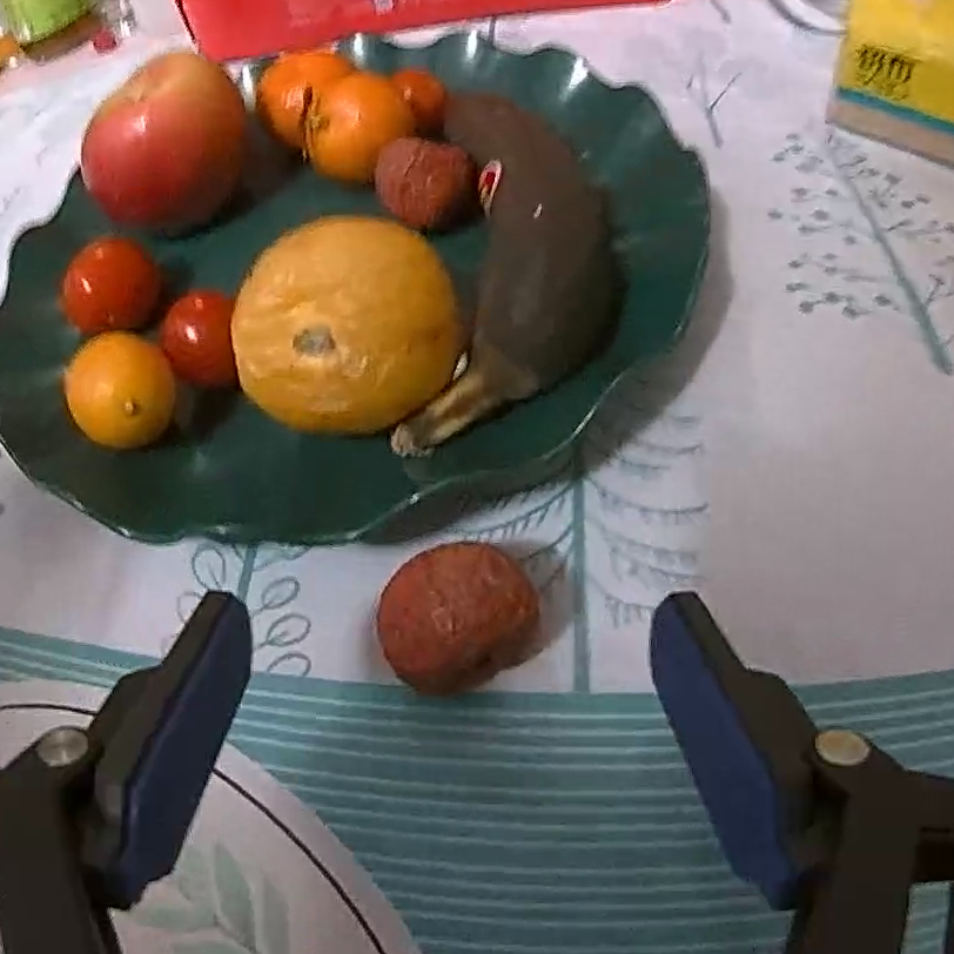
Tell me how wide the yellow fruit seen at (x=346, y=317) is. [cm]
5.2 cm, roughly.

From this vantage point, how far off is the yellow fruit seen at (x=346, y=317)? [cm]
15.1 cm or so.

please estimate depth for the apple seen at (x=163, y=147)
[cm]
It's roughly 21.8 cm from the lens.

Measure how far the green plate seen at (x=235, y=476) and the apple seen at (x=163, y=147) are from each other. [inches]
~4.8 in

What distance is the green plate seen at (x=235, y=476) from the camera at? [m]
Close to 0.177 m.

